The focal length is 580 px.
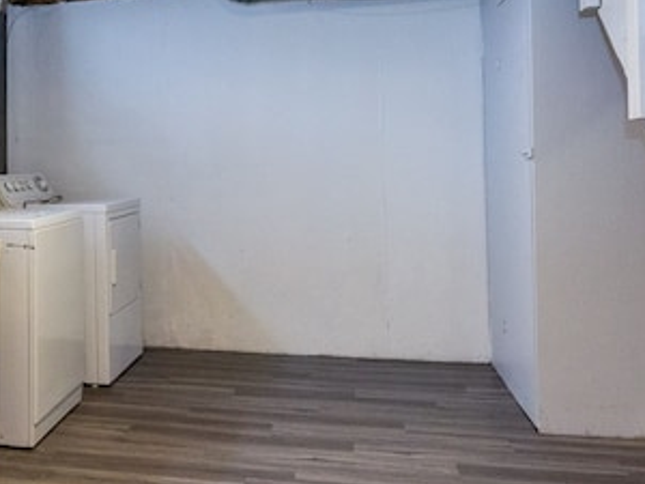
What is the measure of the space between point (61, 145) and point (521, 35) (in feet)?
8.52

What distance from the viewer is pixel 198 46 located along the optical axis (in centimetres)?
324

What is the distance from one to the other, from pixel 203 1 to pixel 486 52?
160 cm

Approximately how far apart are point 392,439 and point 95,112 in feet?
7.93

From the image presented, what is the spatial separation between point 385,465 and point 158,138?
6.98 ft

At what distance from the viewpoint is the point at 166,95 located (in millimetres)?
3289

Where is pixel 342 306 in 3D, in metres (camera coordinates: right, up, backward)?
(0.09, -0.35, -3.41)

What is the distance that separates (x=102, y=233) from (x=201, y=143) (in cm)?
88

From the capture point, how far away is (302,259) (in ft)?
11.1

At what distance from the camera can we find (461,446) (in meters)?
2.50

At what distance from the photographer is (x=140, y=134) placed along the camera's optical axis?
3327mm

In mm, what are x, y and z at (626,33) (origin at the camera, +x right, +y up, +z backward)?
(932, 668, -1944)

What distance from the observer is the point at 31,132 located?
3.34 meters

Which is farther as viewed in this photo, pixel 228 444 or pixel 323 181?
pixel 323 181

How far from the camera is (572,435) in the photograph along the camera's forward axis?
8.64ft

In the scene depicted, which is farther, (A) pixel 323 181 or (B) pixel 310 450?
(A) pixel 323 181

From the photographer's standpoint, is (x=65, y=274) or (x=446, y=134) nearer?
(x=65, y=274)

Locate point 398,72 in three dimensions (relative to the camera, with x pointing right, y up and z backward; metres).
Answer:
(0.40, 0.95, -3.23)

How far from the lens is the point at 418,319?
11.2ft

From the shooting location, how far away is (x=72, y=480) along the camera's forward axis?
80.4 inches

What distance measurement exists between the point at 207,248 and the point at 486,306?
1568mm
